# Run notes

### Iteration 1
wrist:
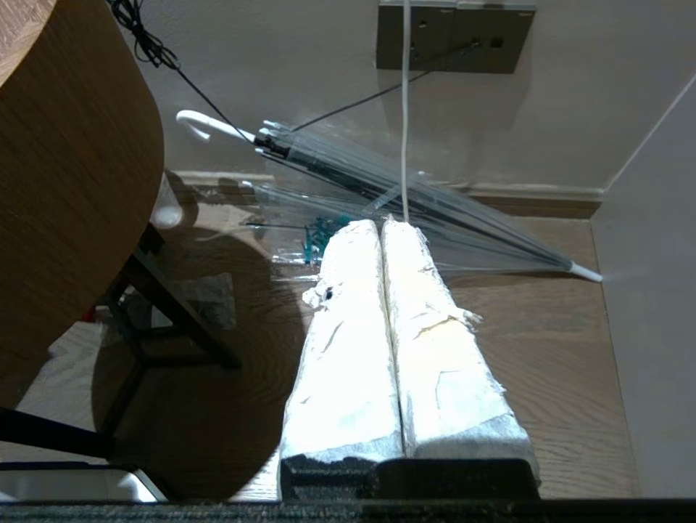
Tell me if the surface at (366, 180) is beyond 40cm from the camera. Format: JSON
{"estimate": true}

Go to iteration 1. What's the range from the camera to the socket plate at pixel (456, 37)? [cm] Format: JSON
{"estimate_cm": 55.2}


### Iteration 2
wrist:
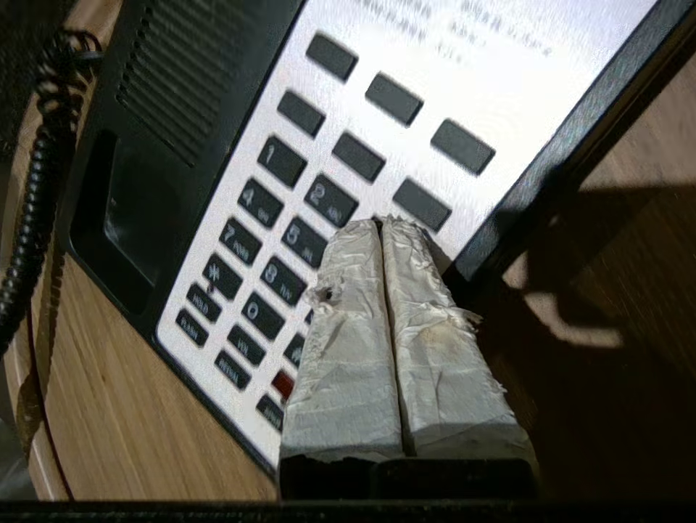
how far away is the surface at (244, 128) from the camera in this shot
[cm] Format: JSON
{"estimate_cm": 15.6}

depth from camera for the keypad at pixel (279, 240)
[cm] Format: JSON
{"estimate_cm": 15.6}

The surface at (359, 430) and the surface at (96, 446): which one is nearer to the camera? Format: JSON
{"estimate": "surface at (359, 430)"}

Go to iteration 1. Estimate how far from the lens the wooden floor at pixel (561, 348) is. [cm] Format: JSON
{"estimate_cm": 75.2}

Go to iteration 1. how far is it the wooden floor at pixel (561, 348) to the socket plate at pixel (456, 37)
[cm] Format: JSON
{"estimate_cm": 49.7}

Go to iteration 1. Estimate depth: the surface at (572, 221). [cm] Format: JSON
{"estimate_cm": 85.5}

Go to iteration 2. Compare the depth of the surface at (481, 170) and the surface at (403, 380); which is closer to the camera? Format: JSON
{"estimate": "surface at (403, 380)"}

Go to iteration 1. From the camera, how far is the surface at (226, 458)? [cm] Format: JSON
{"estimate_cm": 68.1}

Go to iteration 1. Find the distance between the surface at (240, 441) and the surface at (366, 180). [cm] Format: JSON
{"estimate_cm": 43.1}

